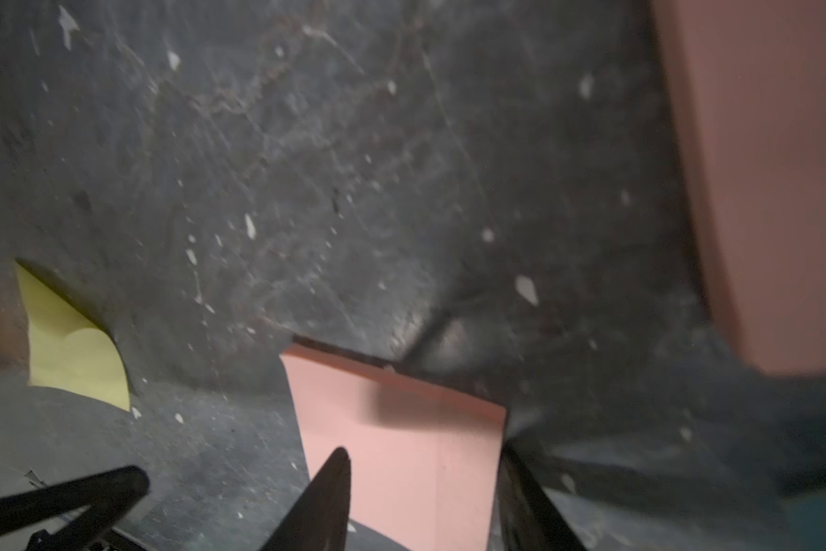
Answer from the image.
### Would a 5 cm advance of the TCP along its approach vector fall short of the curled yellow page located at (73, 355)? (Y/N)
Y

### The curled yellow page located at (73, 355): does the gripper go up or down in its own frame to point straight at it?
Shift down.

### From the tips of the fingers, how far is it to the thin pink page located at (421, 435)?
10 mm away.

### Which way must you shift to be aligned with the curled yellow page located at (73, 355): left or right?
Left, as far as I can tell.

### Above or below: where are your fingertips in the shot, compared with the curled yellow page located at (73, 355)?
The fingertips appear below the curled yellow page located at (73, 355) in the shot.

